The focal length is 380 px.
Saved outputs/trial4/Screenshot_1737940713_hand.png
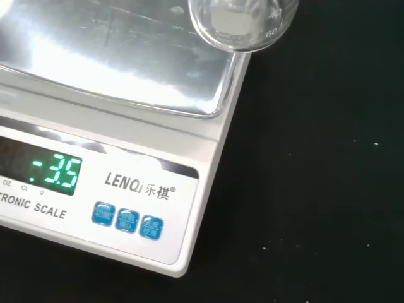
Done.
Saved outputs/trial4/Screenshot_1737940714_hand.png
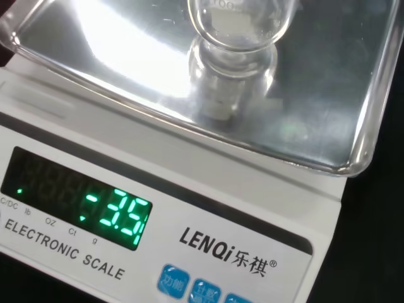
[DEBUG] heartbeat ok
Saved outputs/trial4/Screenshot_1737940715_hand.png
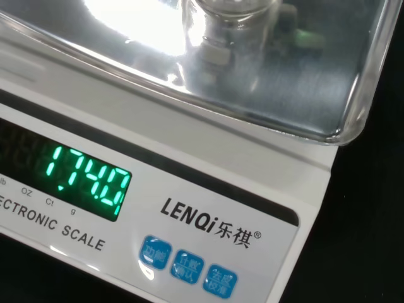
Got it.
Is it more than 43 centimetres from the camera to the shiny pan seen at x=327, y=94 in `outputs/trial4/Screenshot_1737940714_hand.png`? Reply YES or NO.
NO.
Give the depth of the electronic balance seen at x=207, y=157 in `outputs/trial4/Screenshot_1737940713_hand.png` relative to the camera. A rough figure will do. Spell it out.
Twenty-five centimetres.
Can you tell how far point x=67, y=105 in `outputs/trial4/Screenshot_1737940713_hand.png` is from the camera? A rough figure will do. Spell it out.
Twenty-six centimetres.
